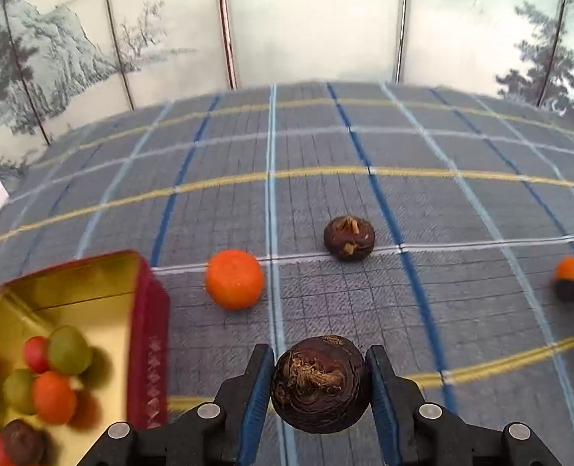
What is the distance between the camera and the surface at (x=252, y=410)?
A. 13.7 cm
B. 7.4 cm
B
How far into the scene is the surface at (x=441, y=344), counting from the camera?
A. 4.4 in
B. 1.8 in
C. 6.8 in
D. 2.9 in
C
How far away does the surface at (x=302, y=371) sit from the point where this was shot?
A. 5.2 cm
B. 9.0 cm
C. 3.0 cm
B
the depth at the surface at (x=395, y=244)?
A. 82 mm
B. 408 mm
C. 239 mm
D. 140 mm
C
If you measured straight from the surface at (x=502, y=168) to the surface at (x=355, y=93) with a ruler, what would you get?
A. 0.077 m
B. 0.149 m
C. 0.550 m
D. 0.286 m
D
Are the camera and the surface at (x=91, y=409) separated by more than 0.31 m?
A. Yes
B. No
B
